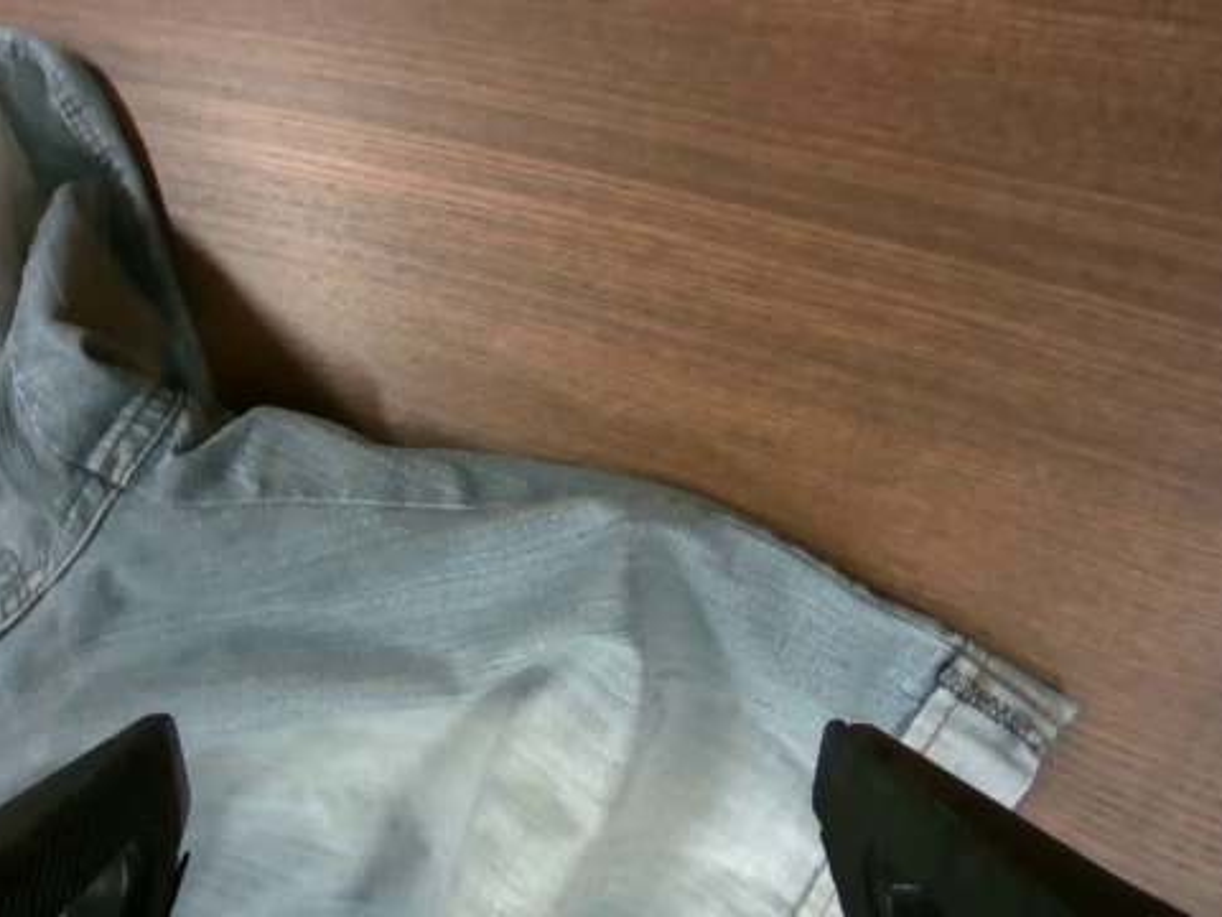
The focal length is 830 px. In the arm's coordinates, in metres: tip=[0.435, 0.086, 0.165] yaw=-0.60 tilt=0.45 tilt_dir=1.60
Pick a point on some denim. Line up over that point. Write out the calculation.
Denim: pixel (502, 671)
Going straight down, the gripper lands at: (669, 530)
Error right in the picture ≈ -0.054 m
Error up in the picture ≈ -0.049 m
Picture right, in the arm's axes = (cos(yaw), sin(yaw)) = (cos(-0.60), sin(-0.60)) = (0.825, -0.565)
Picture up, in the arm's axes = (-sin(yaw), cos(yaw)) = (0.565, 0.825)
Move = error right × picture right + error up × picture up = -0.054 × (0.825, -0.565) + (-0.049) × (0.565, 0.825) = (-0.072, -0.010) m
New position = tip + move = (0.435, 0.086) + (-0.072, -0.010) = (0.363, 0.076) m
Length of the move = √((-0.072)² + (-0.010)²) = 0.073 m
Lined up before the move (within 0.02 m)? 0.073 ≥ 0.02, so no
